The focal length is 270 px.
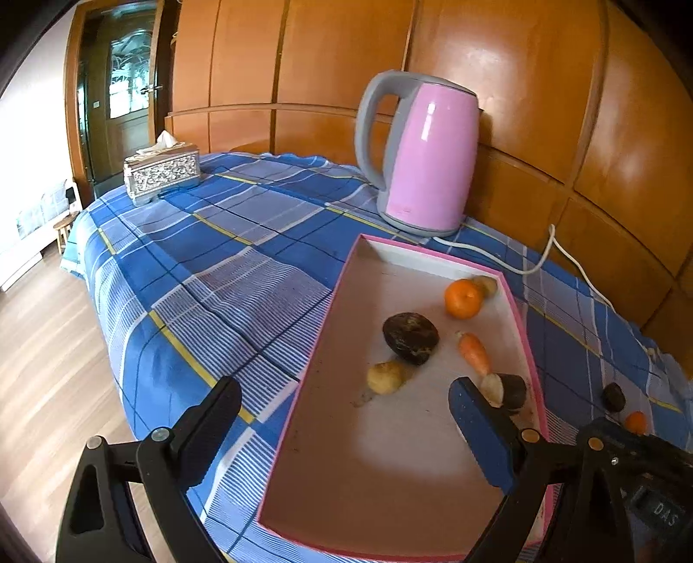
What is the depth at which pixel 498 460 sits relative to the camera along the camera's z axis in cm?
6.0

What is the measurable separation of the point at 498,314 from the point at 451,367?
0.106m

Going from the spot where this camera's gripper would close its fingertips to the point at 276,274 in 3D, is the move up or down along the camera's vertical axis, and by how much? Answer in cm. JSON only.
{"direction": "up", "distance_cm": 6.5}

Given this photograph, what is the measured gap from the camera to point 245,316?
232 millimetres

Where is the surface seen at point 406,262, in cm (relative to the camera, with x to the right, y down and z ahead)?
(7.4, -4.6, 31.0)

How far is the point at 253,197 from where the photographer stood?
0.444 meters

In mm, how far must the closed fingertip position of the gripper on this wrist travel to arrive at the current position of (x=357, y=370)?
78

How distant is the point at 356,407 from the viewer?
0.182 metres

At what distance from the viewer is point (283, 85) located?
545 millimetres

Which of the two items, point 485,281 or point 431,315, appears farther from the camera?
point 485,281

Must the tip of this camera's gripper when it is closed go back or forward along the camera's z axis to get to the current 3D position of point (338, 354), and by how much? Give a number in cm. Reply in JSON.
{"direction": "forward", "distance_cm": 8.4}

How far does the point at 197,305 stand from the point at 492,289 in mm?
328

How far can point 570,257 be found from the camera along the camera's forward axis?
36.4 centimetres

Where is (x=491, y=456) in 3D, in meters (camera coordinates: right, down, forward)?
(0.047, 0.049, 0.065)

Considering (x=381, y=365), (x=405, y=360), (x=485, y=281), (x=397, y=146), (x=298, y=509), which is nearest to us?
(x=298, y=509)

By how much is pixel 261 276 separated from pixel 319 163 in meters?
0.471

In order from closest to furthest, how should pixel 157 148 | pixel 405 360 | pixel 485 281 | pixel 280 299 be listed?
pixel 405 360 → pixel 280 299 → pixel 485 281 → pixel 157 148

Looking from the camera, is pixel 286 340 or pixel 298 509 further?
pixel 286 340

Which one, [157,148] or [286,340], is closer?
[286,340]

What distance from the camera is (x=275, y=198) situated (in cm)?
44.4

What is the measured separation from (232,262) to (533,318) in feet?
1.283

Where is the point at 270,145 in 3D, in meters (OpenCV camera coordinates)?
(-0.225, -0.474, 0.688)

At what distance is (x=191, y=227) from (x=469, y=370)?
41.5cm

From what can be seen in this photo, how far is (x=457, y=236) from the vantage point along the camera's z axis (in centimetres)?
40.8

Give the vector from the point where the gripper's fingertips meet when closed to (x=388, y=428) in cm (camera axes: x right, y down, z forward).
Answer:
(3.1, 5.5, 4.0)

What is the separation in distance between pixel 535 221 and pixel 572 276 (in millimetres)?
137

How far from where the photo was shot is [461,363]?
0.220m
